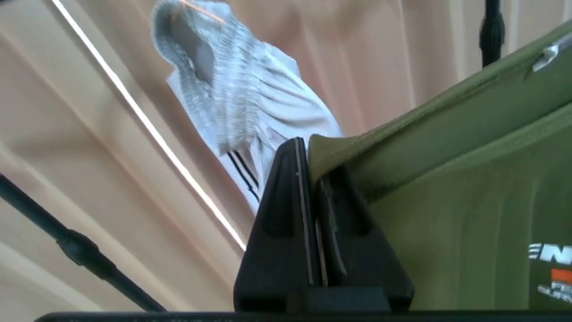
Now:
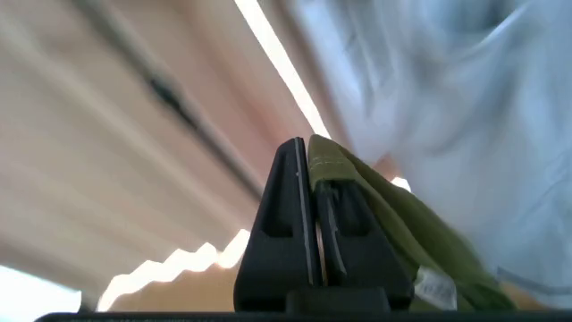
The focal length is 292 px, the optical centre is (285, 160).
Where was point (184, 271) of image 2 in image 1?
out of view
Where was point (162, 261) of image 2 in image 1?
out of view
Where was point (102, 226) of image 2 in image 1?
out of view
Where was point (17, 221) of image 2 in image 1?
out of view
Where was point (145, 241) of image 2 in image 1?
out of view
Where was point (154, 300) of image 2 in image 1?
out of view
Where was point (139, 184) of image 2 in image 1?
out of view
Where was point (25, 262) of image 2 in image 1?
out of view
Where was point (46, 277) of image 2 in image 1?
out of view
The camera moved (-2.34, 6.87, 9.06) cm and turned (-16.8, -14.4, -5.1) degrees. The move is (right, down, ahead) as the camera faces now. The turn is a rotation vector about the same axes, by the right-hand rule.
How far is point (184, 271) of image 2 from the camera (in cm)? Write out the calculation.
Same point in image 1: out of view, so can't triangulate
Depth ≈ 117.5 cm
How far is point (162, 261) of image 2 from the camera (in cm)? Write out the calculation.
Same point in image 1: out of view, so can't triangulate
Depth ≈ 114.6 cm
